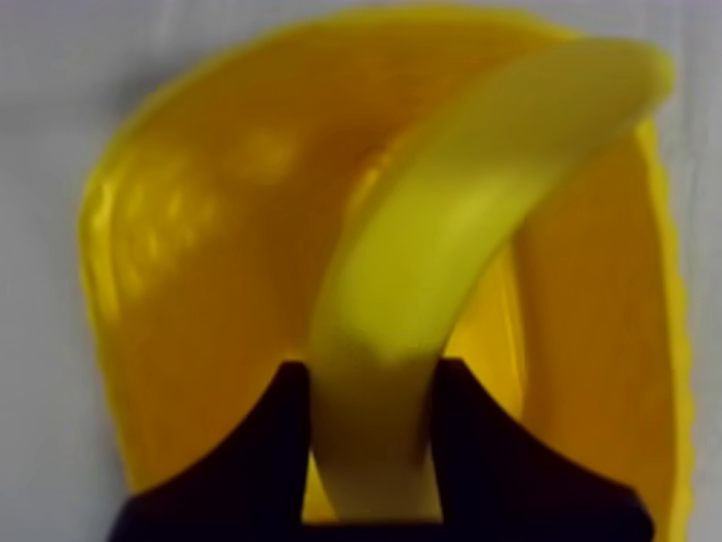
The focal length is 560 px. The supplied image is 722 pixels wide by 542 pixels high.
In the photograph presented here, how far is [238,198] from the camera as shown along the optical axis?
258 mm

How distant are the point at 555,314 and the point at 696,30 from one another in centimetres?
18.8

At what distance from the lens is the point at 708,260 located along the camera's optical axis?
0.26 metres

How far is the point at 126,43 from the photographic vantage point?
11.68 inches

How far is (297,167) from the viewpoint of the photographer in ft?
0.87

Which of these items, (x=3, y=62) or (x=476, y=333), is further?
(x=3, y=62)

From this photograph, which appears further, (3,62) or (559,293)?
(3,62)

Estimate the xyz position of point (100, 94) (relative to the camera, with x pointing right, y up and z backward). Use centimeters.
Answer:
(-15.9, 10.8, -30.1)

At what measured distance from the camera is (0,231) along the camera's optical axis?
0.32 metres

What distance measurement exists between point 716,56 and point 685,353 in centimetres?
20.6

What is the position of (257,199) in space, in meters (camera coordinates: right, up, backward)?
(-0.050, 0.034, -0.264)

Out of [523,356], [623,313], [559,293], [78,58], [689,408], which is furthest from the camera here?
[78,58]

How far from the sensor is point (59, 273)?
30.9 cm

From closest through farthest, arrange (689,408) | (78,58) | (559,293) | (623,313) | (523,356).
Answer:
1. (689,408)
2. (623,313)
3. (559,293)
4. (523,356)
5. (78,58)

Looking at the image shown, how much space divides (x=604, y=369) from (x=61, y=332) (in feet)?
0.99

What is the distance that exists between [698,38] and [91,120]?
360 mm

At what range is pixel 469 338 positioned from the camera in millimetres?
270

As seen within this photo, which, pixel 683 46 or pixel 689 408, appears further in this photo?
pixel 683 46

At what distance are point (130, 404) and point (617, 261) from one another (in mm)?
180

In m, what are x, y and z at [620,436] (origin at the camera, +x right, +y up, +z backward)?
(0.095, -0.061, -0.182)

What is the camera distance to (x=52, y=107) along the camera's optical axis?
0.31 meters

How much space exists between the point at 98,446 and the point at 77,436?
0.02 metres

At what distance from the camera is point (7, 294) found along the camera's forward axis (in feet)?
1.04
